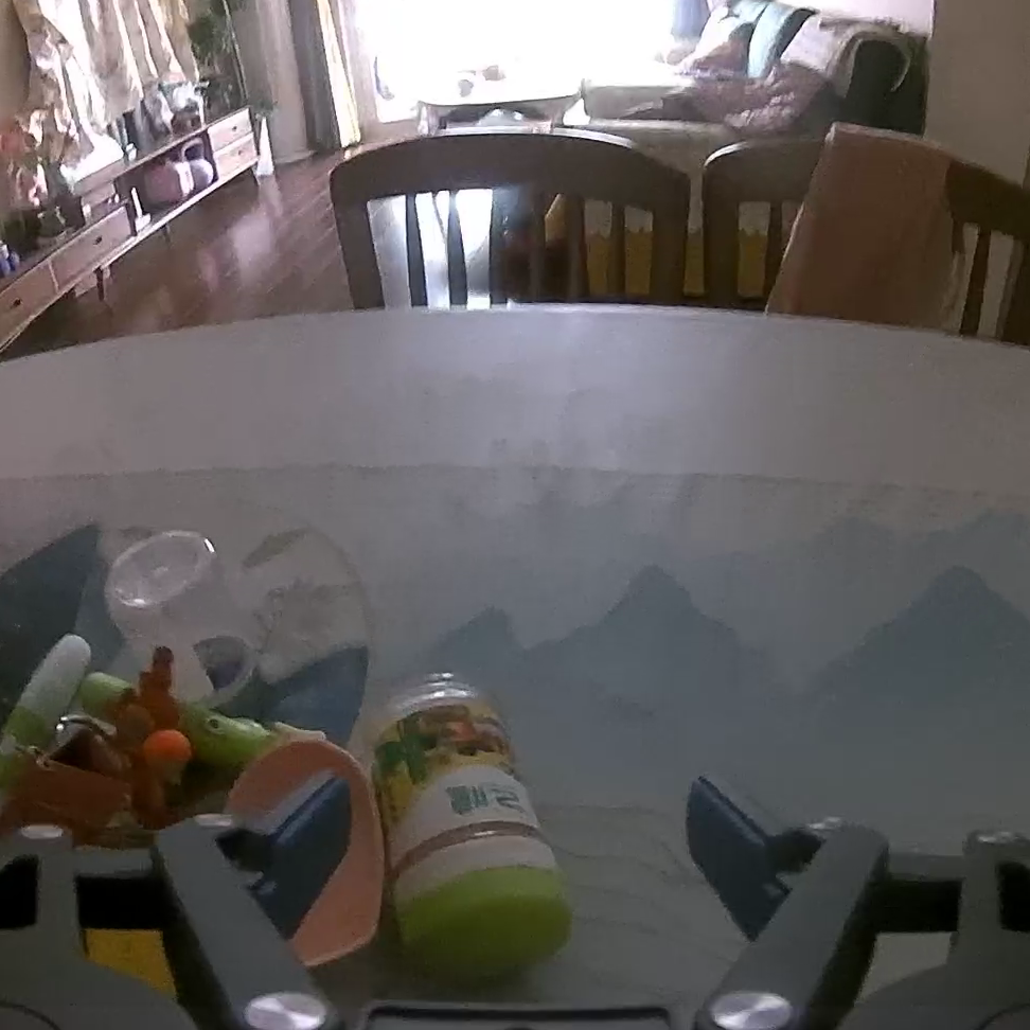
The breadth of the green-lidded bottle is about thirty-nine millimetres.
